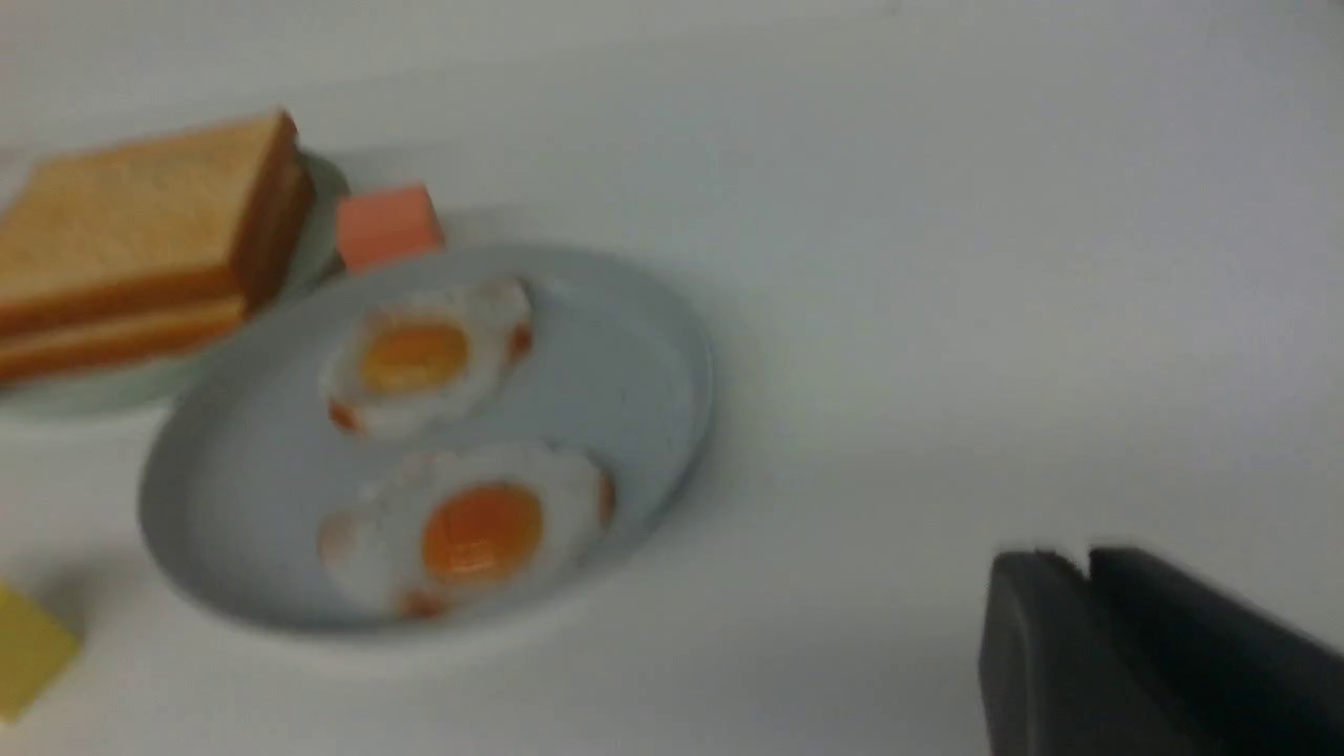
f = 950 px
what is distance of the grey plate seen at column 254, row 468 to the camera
326 mm
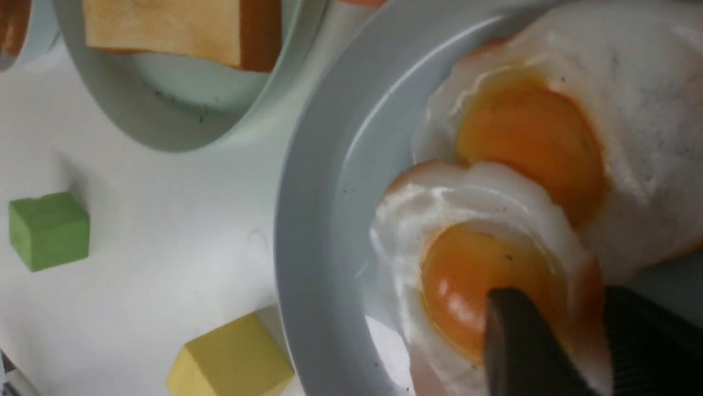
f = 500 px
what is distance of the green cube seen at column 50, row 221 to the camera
315 mm
